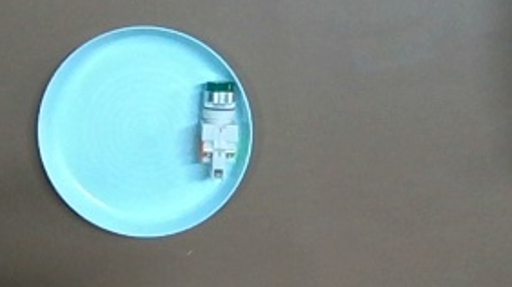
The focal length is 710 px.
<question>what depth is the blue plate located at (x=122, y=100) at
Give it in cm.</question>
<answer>About 61.6 cm.</answer>
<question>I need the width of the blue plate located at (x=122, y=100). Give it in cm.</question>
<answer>About 18.5 cm.</answer>
